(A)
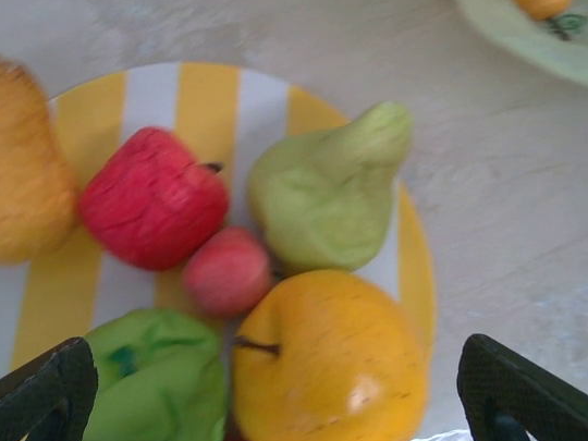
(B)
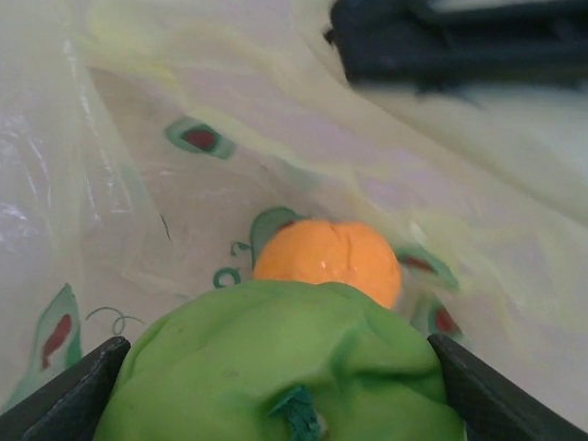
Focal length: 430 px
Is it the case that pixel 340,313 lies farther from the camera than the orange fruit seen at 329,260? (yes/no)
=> No.
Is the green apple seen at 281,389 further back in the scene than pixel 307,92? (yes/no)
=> No.
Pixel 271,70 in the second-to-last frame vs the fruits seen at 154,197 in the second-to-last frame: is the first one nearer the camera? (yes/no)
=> No.
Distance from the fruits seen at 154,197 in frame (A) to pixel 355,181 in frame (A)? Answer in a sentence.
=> The distance is about 8.2 cm.
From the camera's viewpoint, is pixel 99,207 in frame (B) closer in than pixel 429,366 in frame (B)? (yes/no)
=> No.
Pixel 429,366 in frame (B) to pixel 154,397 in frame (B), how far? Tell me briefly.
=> Around 5.3 cm.
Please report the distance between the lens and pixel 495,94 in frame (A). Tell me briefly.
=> Somewhere near 28.0 cm.
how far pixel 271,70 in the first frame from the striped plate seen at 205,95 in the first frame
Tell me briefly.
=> Roughly 4.7 cm.
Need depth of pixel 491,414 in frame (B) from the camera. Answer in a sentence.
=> It's 7.4 cm away.
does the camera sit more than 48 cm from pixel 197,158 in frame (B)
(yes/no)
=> No.
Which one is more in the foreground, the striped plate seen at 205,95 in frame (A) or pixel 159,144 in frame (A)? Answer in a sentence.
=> Pretty sure it's pixel 159,144 in frame (A).
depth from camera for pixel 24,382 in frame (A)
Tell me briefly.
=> Around 7.0 cm.
